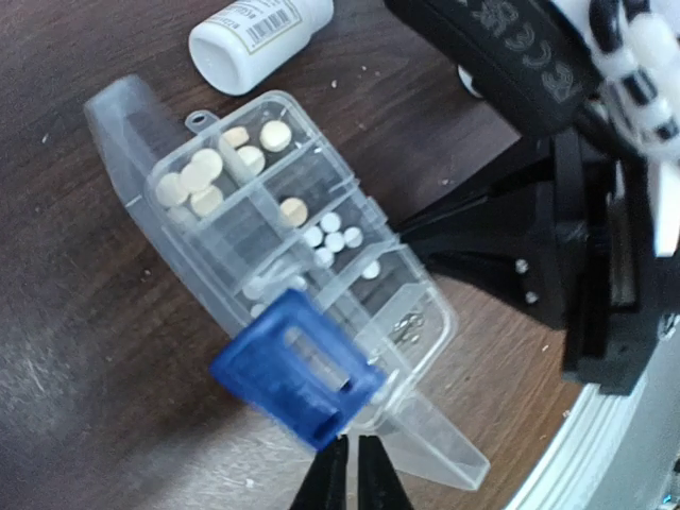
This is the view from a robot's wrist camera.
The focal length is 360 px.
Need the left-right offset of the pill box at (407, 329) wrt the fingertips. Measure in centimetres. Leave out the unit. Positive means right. +2.3
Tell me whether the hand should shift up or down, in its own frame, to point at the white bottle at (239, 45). up
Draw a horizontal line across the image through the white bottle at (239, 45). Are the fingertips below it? yes
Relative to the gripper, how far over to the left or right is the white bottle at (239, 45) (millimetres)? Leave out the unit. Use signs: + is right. -40
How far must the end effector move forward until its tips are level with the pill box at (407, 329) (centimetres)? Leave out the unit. 6.5
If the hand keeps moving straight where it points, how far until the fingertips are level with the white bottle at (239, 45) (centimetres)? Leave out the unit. 6.2
